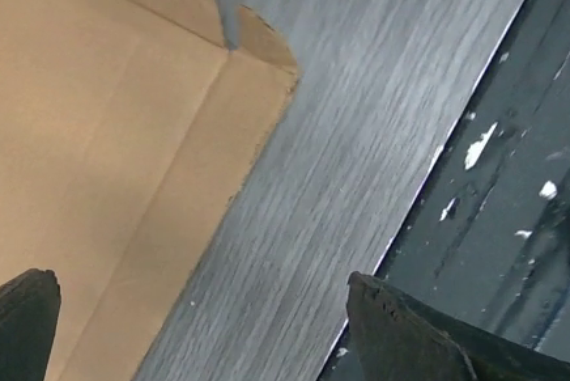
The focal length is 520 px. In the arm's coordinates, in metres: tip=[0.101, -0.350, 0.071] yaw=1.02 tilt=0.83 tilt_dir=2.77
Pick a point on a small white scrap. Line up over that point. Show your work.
Small white scrap: at (479, 145)
Where the gripper would land: (230, 257)
Gap right in the image ≈ 0.091 m
Gap up in the image ≈ 0.043 m
Image right, in the arm's axes = (cos(yaw), sin(yaw)) = (cos(1.02), sin(1.02)) = (0.523, 0.852)
Image up, in the arm's axes = (-sin(yaw), cos(yaw)) = (-0.852, 0.523)
Move = gap right × image right + gap up × image up = 0.091 × (0.523, 0.852) + 0.043 × (-0.852, 0.523) = (0.011, 0.100) m
New position = tip + move = (0.101, -0.350) + (0.011, 0.100) = (0.112, -0.250) m
Distance to move = √(0.011² + 0.100²) = 0.101 m
Lined up before the move (within 0.02 m)? 0.101 ≥ 0.02, so no
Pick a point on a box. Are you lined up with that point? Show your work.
Box: at (22, 100)
Where the gripper would land: (230, 257)
Gap right in the image ≈ -0.087 m
Gap up in the image ≈ 0.063 m
Image right, in the arm's axes = (cos(yaw), sin(yaw)) = (cos(1.02), sin(1.02)) = (0.523, 0.852)
Image up, in the arm's axes = (-sin(yaw), cos(yaw)) = (-0.852, 0.523)
Move = gap right × image right + gap up × image up = -0.087 × (0.523, 0.852) + 0.063 × (-0.852, 0.523) = (-0.099, -0.041) m
New position = tip + move = (0.101, -0.350) + (-0.099, -0.041) = (0.002, -0.391) m
Distance to move = √((-0.099)² + (-0.041)²) = 0.107 m
Lined up (within 0.02 m)? 0.107 ≥ 0.02, so no
